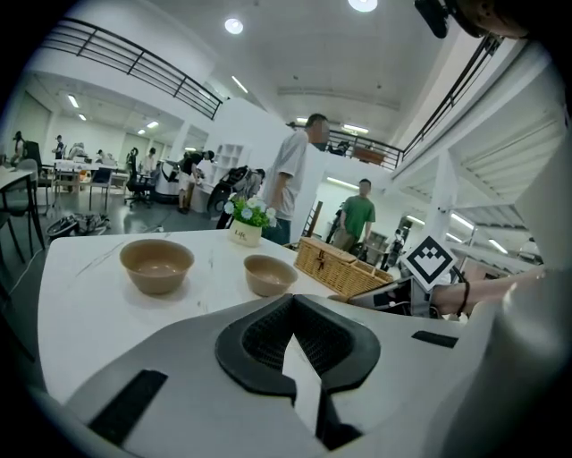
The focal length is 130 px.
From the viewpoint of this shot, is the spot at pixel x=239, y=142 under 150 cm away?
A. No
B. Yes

A

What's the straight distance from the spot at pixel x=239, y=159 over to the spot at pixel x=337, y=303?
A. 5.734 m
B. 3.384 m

B

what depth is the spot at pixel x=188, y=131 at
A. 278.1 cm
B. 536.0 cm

A

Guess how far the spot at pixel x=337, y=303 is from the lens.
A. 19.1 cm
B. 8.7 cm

B

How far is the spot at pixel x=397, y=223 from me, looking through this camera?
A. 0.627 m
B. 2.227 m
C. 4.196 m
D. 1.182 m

C

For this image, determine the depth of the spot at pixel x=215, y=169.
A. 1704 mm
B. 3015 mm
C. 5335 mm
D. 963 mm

B

